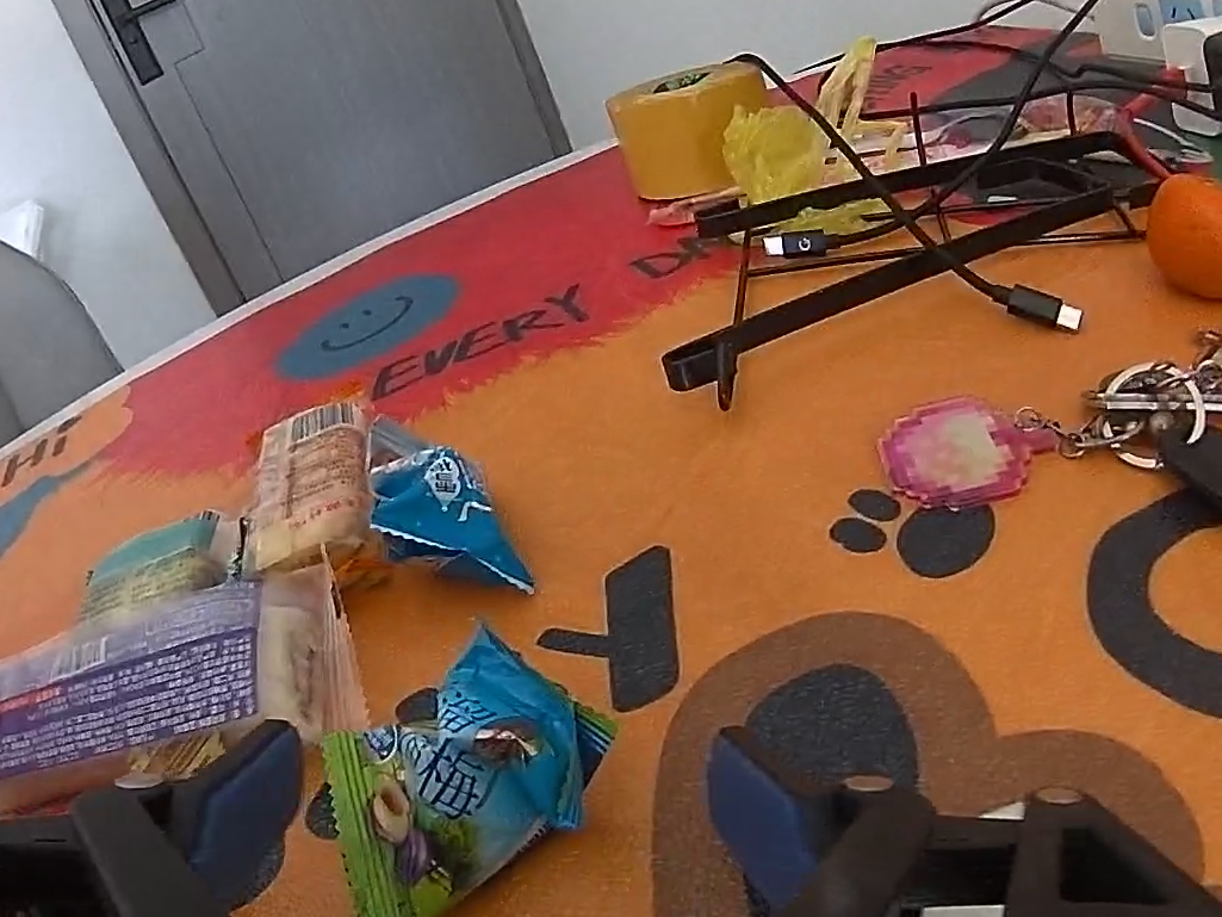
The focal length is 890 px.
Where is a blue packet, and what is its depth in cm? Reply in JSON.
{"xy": [438, 800], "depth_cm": 14.1}
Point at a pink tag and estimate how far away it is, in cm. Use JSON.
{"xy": [961, 451], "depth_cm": 20.3}
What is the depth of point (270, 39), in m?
1.596
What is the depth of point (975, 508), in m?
0.190
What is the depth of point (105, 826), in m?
0.080
